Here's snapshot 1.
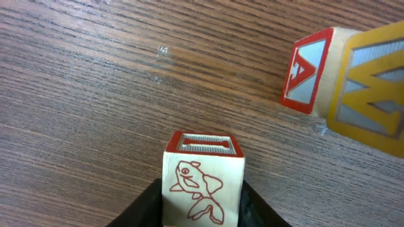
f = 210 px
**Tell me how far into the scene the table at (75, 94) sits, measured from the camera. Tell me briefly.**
About 101 mm from the camera.

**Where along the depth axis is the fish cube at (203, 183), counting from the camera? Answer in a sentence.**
It's about 78 mm away.

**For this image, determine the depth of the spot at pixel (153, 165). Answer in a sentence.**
It's about 107 mm away.

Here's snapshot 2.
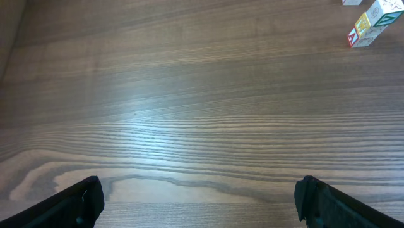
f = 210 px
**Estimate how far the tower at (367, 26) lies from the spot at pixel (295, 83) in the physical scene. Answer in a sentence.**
The distance is about 141 mm.

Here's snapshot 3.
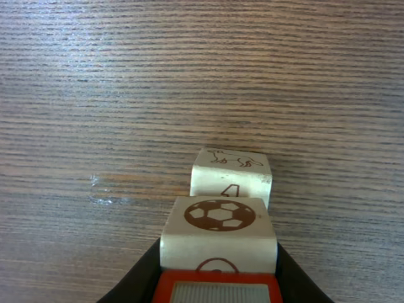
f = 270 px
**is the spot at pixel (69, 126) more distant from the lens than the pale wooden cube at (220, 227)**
Yes

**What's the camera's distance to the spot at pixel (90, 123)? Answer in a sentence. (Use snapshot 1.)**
The camera is 104 mm from the spot at pixel (90, 123).

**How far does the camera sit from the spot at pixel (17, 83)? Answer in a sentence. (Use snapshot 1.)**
It's roughly 101 mm from the lens.

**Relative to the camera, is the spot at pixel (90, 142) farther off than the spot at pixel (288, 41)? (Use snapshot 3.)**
Yes

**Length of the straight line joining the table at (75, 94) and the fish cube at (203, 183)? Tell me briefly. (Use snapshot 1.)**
~76 mm

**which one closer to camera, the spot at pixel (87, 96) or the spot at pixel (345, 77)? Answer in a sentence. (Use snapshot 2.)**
That would be the spot at pixel (345, 77).

